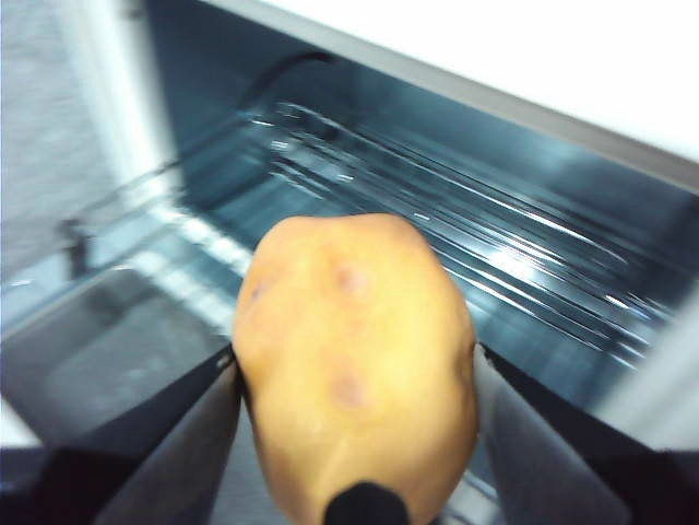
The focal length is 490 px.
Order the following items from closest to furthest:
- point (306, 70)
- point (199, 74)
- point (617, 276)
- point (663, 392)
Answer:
point (663, 392), point (199, 74), point (617, 276), point (306, 70)

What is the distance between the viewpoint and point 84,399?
268 mm

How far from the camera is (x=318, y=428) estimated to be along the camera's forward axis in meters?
0.093

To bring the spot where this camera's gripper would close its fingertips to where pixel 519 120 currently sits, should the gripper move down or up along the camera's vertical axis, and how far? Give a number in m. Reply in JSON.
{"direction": "up", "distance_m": 0.062}

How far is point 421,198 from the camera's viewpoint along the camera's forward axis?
360mm

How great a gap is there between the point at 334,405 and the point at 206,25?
0.241 metres

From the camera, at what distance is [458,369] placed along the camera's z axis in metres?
0.110

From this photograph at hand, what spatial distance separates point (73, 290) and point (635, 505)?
332mm

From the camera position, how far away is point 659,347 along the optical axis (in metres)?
0.143

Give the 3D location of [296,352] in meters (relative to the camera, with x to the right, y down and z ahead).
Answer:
(-0.013, 0.019, 0.102)

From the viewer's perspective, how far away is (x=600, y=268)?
0.320 metres

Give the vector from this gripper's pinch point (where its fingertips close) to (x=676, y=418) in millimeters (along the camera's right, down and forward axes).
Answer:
(96, 21, 15)

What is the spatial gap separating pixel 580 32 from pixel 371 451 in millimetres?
107

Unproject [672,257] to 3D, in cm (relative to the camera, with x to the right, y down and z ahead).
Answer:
(20.3, -0.2, 32.0)

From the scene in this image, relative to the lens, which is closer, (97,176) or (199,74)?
(199,74)

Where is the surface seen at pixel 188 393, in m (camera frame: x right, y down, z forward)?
(-0.035, 0.027, 0.101)

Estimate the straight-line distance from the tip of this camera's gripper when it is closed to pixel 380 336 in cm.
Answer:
3.2

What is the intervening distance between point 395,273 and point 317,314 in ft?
0.069

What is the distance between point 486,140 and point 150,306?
25.9 cm

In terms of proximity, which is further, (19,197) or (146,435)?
(19,197)

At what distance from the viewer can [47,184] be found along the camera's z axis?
0.391 metres

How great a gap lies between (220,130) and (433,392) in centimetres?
26.0

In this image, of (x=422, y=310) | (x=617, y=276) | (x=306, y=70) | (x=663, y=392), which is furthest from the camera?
(x=306, y=70)

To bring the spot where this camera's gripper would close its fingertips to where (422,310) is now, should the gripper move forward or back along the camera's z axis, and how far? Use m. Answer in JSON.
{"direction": "back", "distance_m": 0.024}

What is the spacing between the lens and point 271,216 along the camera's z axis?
0.337 metres

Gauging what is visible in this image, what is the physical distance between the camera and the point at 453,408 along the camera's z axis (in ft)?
0.339

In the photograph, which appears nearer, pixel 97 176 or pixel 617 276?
pixel 617 276
